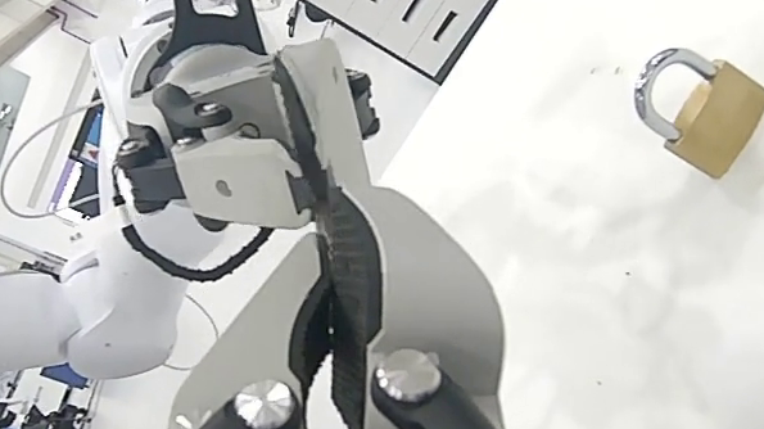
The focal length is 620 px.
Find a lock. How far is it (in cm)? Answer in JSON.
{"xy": [718, 116], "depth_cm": 26.5}
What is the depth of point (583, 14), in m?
0.432
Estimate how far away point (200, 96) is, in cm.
21.4
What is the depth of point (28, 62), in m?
5.773
